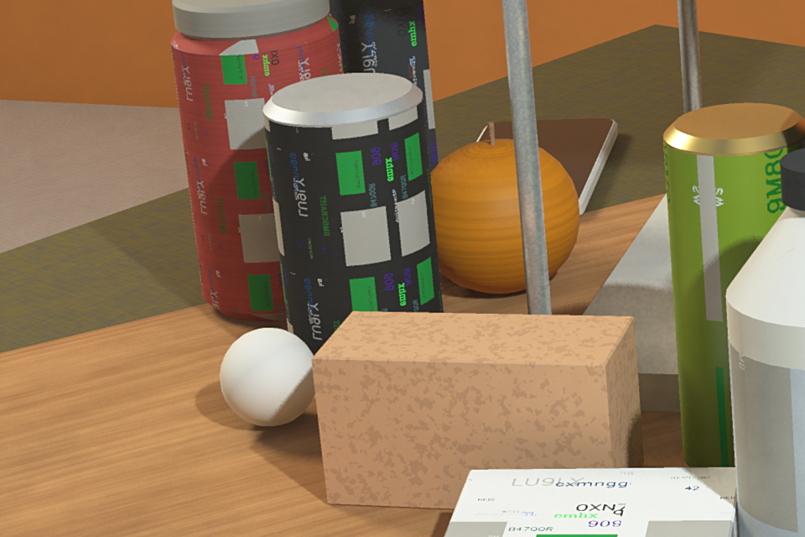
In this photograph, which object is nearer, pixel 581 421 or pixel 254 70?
pixel 581 421

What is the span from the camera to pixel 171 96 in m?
4.58

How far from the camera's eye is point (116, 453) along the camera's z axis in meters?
1.04

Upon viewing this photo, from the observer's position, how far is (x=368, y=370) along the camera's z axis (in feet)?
3.12

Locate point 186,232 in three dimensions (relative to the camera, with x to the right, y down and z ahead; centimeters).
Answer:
(-10.9, -1.8, 130.9)

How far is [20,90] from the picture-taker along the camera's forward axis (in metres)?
4.72

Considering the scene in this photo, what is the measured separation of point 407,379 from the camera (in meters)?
0.95

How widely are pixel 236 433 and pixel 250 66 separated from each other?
0.17m

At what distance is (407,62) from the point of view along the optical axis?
119.7 centimetres

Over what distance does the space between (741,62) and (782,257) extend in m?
0.69

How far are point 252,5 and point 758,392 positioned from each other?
1.199 feet

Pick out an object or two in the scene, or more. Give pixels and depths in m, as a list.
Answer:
- ball [267,377]: 1.032 m

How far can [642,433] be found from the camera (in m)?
1.01

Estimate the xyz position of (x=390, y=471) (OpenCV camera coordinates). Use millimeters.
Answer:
(-5, 75, 963)

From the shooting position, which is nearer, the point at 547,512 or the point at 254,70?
the point at 547,512

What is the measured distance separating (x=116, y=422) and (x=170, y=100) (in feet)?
11.61

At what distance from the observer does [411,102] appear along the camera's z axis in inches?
41.40

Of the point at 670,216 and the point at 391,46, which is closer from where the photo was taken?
the point at 670,216
